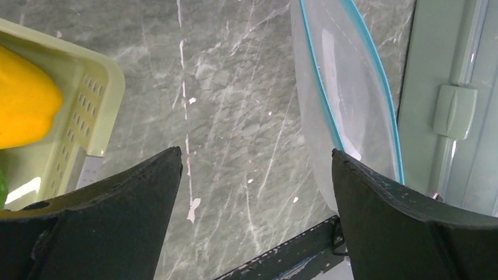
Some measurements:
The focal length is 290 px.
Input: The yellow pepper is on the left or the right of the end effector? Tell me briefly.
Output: The yellow pepper is positioned to the gripper's left.
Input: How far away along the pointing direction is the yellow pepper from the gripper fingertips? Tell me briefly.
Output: The approach depth from the fingertips to the yellow pepper is about 4.4 centimetres.
